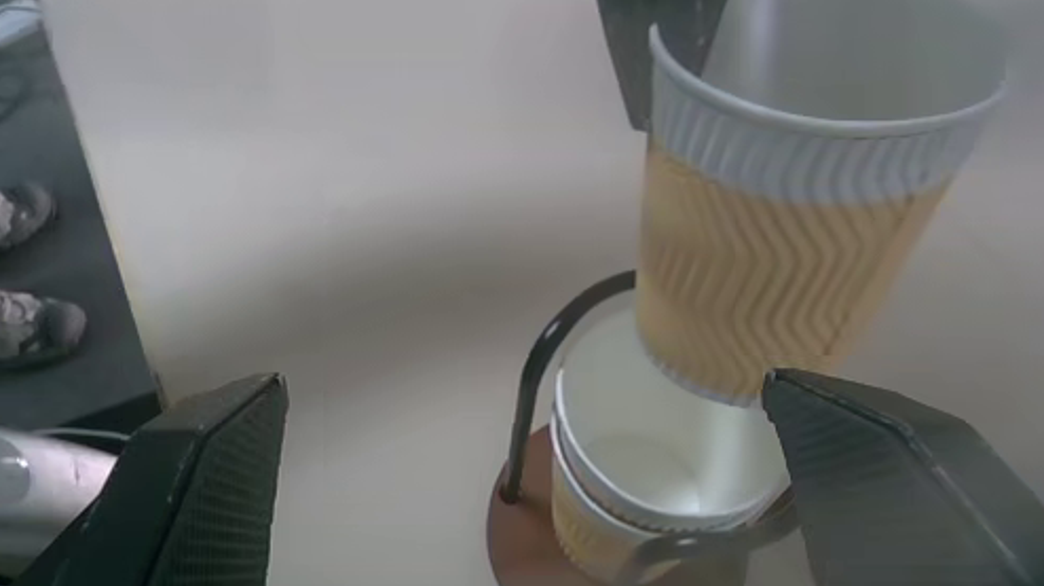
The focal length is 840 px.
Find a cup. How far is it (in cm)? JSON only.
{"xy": [804, 161], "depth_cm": 15.2}
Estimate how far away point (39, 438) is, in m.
0.52
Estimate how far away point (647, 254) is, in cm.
19.7
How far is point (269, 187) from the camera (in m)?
0.44
